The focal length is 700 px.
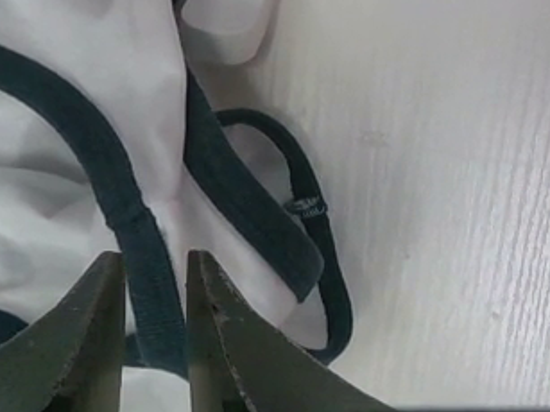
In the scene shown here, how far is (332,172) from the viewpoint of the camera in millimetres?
279

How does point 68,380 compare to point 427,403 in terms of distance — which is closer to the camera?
point 68,380

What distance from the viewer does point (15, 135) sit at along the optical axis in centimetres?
26.4

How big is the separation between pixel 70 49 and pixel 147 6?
1.31 inches

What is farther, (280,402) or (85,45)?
(85,45)

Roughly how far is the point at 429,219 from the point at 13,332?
160mm

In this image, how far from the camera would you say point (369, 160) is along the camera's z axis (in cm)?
27.6

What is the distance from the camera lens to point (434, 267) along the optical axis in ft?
0.911

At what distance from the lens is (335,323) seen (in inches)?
10.34

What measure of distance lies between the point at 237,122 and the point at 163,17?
5.7 centimetres

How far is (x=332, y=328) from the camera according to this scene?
26.2cm

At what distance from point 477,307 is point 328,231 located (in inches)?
2.41

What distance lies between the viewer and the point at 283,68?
0.276m

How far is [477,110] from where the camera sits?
26.8cm

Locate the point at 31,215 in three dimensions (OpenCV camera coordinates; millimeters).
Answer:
(-90, 4, 252)

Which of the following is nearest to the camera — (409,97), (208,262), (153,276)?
(208,262)

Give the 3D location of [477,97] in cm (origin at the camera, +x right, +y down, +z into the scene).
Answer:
(7.3, -4.0, 26.8)

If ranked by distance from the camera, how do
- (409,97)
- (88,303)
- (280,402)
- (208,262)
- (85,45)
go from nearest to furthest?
(280,402) < (88,303) < (208,262) < (85,45) < (409,97)

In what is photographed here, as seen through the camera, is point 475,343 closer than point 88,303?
No

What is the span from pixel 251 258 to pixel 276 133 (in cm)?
6.5

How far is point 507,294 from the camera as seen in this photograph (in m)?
0.275

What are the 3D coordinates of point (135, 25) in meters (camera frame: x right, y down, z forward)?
(-0.046, -0.060, 0.227)
